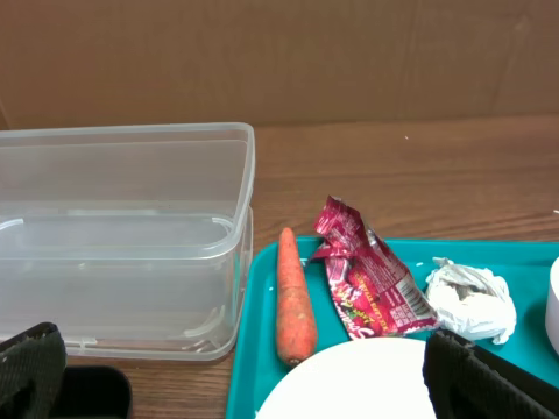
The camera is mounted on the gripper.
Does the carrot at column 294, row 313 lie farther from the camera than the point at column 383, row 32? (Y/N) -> N.
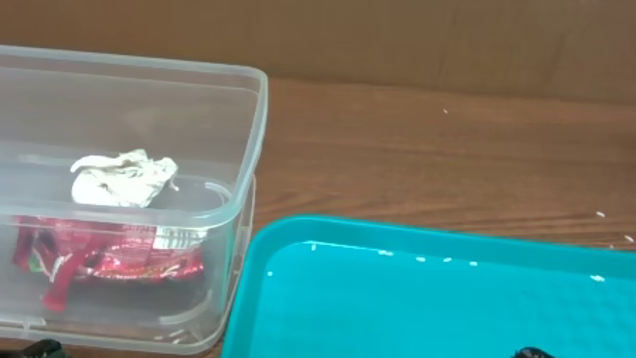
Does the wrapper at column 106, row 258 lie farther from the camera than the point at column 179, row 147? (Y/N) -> N.
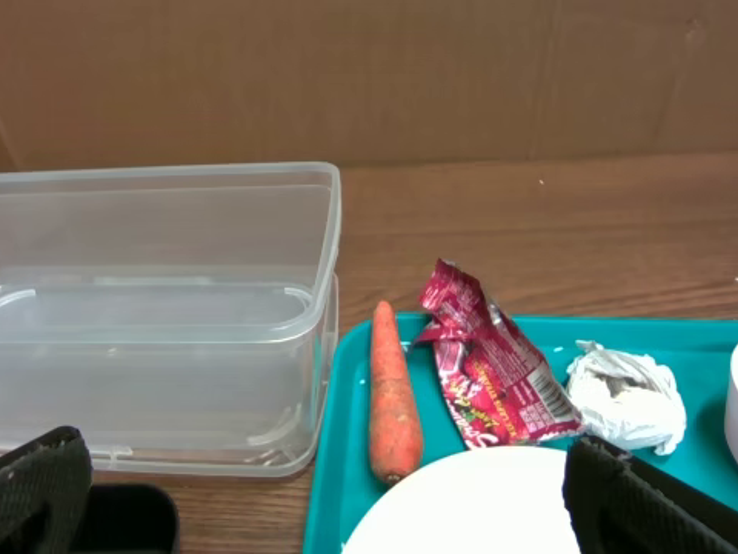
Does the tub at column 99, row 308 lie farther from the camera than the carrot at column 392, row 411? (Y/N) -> Y.
